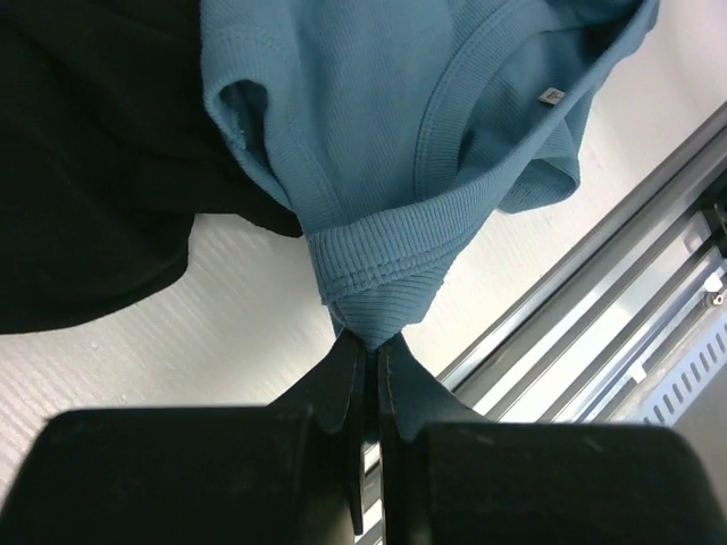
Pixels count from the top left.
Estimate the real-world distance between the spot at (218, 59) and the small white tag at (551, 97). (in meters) Around 0.147 m.
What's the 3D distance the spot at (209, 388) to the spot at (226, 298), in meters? Around 0.041 m.
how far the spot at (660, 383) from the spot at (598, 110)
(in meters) Around 0.188 m.
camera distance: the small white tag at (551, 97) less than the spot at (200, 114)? No.
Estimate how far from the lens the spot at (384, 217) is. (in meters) Around 0.121 m.
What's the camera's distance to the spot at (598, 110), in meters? Around 0.267 m.
